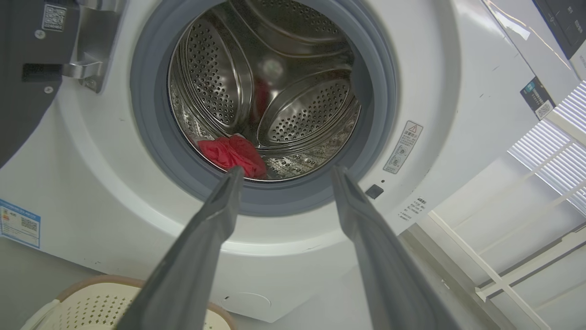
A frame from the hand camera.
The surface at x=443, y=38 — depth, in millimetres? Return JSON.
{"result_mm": 248}
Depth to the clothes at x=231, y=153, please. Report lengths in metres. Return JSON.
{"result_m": 0.476}
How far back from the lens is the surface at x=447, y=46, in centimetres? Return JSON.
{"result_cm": 25.1}
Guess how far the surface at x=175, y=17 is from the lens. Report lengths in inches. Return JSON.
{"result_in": 9.4}
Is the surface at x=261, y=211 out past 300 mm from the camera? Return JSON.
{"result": true}
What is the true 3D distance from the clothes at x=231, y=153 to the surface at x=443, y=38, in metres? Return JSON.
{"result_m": 0.396}
